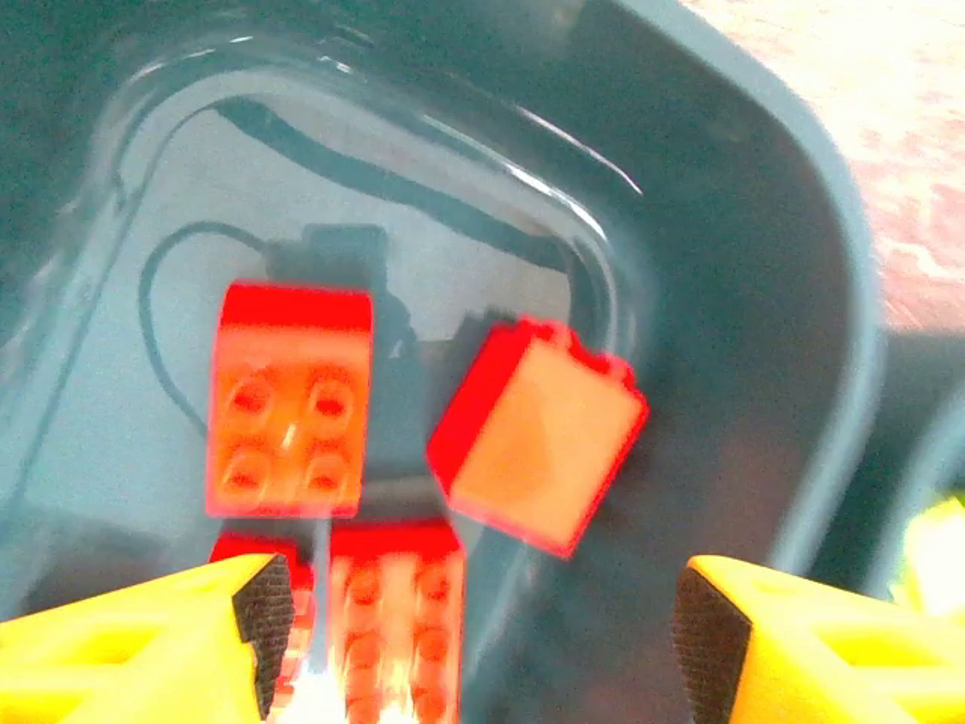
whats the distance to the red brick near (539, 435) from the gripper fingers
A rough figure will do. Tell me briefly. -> The distance separating the red brick near (539, 435) from the fingertips is 4 centimetres.
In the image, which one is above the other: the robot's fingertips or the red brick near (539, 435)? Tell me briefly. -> The red brick near (539, 435) appears above the robot's fingertips in the image.
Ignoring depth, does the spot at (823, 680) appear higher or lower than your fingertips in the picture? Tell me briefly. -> The spot at (823, 680) is lower in the picture.
